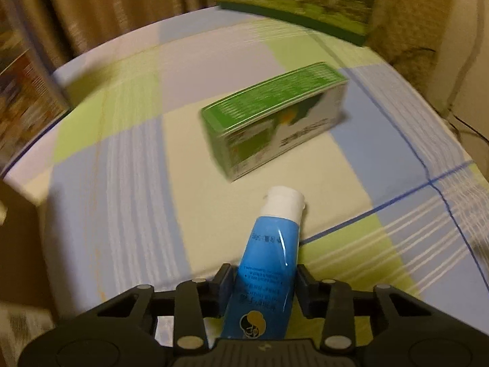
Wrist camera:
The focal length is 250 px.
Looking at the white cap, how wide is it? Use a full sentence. Measured across, the white cap comes to 1.0 inches.
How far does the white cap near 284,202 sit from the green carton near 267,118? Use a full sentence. distance from the green carton near 267,118 to the white cap near 284,202 is roughly 2.2 inches
